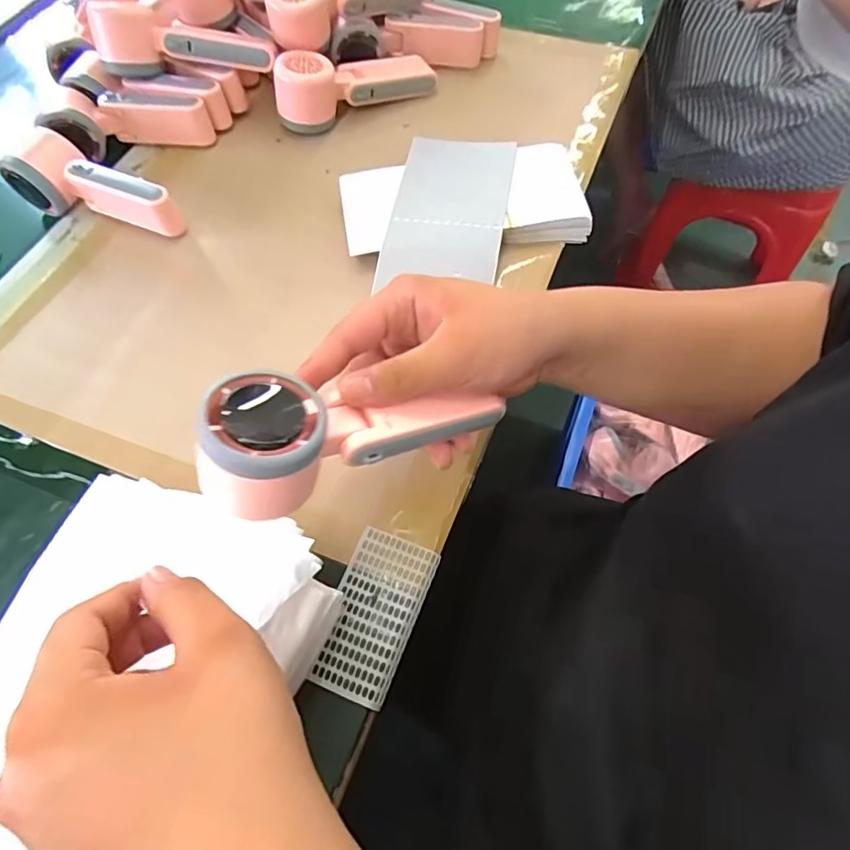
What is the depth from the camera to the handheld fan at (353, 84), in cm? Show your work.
Edge pixels: (273, 88), (435, 88)
Physical span parallel to the image plane ≈ 16.4 cm
Span in pixels = 435 - 273 = 162 px
Focal length ≈ 540 px
Depth = focal length × physical span / span in pixels = 540 × 16.4 / 162 = 54.7 cm
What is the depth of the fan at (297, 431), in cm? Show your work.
Edge pixels: (209, 390), (496, 424)
Physical span parallel to the image plane ≈ 15.3 cm
Span in pixels = √((496 - 209)² + (424 - 390)²) = 289 px
Depth = focal length × physical span / span in pixels = 540 × 15.3 / 289 = 28.6 cm
